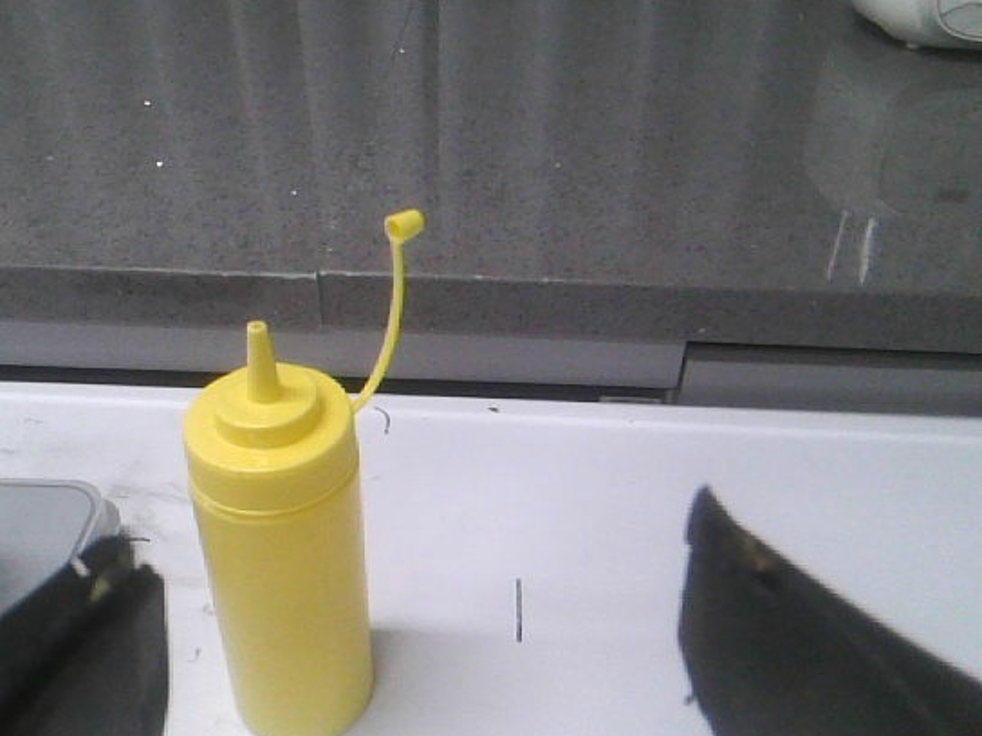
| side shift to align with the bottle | 4.7 cm left |
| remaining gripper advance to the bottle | 16.9 cm |
